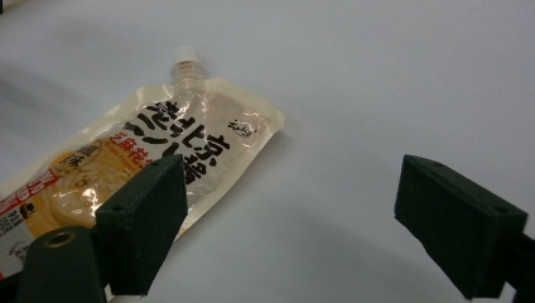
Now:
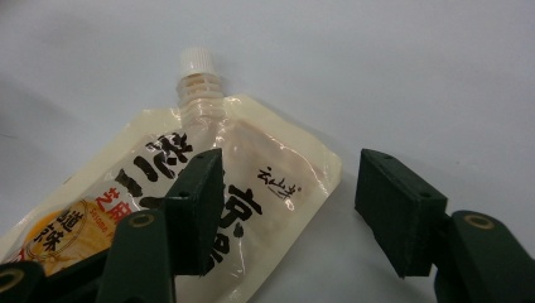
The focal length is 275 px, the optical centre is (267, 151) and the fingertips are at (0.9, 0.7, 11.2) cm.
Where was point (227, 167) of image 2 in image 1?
[205, 123]
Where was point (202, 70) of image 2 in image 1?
[190, 59]
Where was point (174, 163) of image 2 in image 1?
[167, 120]
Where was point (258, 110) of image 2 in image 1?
[230, 87]
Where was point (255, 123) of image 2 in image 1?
[227, 94]
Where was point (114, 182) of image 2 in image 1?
[122, 129]
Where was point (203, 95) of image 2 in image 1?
[190, 76]
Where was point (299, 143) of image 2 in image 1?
[257, 105]
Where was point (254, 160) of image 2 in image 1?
[225, 117]
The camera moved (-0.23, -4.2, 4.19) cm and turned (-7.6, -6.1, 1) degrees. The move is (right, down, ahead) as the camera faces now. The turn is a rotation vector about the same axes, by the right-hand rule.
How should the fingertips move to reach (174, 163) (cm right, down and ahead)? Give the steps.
Match in image 1: (167, 120)
Lens distortion: small
Corrected for the turn = (167, 120) rotated by (7.6, 6.1, -1) degrees = (196, 85)
Parallax in y = 85 − 163 = -78 px
Pixels from centre = 85 − 151 = -66 px
Depth = (focal length × move down − pixels from centre × move ahead) ÷ parallax = (275 × (-4.2) − (-66) × 4.19) ÷ (-78) = (-1155 − (-276.54)) ÷ (-78) = -878.46 ÷ (-78) = 11.3 cm
Right of the camera = (x − centre x) × depth ÷ focal length = (174 − 267) × 11.3 ÷ 275 = -3.8 cm
Down from the camera = (y − centre y) × depth ÷ focal length = (163 − 151) × 11.3 ÷ 275 = 0.5 cm
From the fingertips = (right, down, depth) − fingertips = (-3.8, 0.5, 11.3) − (0.9, 0.7, 11.2) = (-4.7, -0.2, 0.1) cm
Between the fingers? maybe
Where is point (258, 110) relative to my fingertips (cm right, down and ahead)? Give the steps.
Match in image 1: (230, 87)
Lens distortion: small
Corrected for the turn = (230, 87) rotated by (7.6, 6.1, -1) degrees = (257, 48)
Parallax in y = 48 − 110 = -62 px
Pixels from centre = 48 − 151 = -103 px
Depth = (focal length × move down − pixels from centre × move ahead) ÷ parallax = (275 × (-4.2) − (-103) × 4.19) ÷ (-62) = (-1155 − (-431.57)) ÷ (-62) = -723.43 ÷ (-62) = 11.7 cm
Right of the camera = (x − centre x) × depth ÷ focal length = (258 − 267) × 11.7 ÷ 275 = -0.4 cm
Down from the camera = (y − centre y) × depth ÷ focal length = (110 − 151) × 11.7 ÷ 275 = -1.7 cm
From the fingertips = (right, down, depth) − fingertips = (-0.4, -1.7, 11.7) − (0.9, 0.7, 11.2) = (-1.3, -2.4, 0.5) cm
Between the fingers? no
